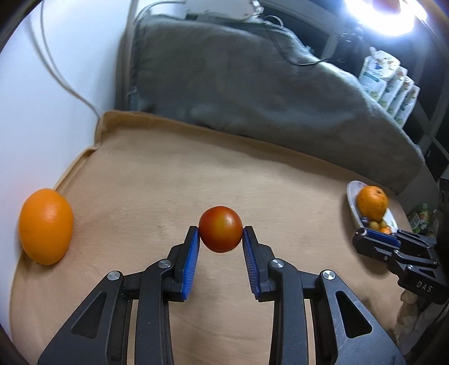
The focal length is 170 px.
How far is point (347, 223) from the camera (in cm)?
22.8
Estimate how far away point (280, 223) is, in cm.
20.2
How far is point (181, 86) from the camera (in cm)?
23.6
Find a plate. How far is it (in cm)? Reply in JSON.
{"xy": [354, 186], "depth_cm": 26.6}
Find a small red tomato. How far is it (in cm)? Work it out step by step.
Location: (220, 226)
Edge pixels: (220, 206), (220, 252)
Span in pixels = 252 - 206 = 46 px
Real span: about 3.2 cm
Depth = focal length * real span / span in pixels = 170 * 3.2 / 46 = 11.8 cm
